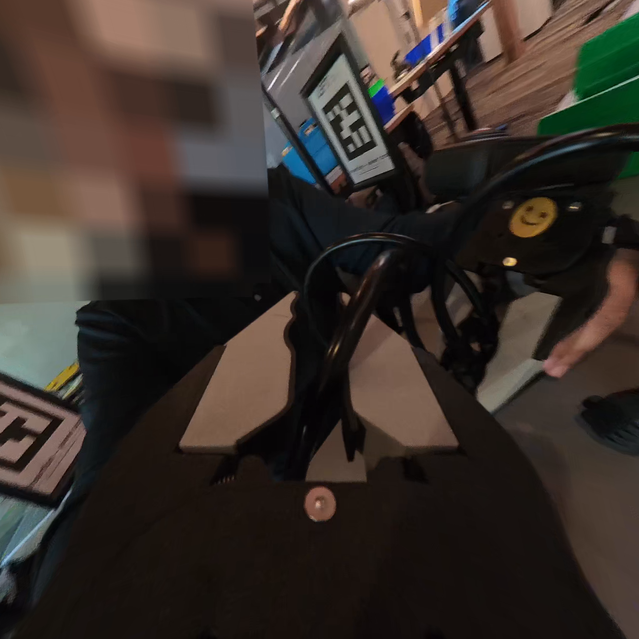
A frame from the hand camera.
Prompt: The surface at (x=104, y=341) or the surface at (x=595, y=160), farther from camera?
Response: surface at (x=104, y=341)

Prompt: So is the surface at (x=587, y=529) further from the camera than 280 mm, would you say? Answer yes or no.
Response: no

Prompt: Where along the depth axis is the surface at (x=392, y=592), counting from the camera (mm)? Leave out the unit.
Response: 40

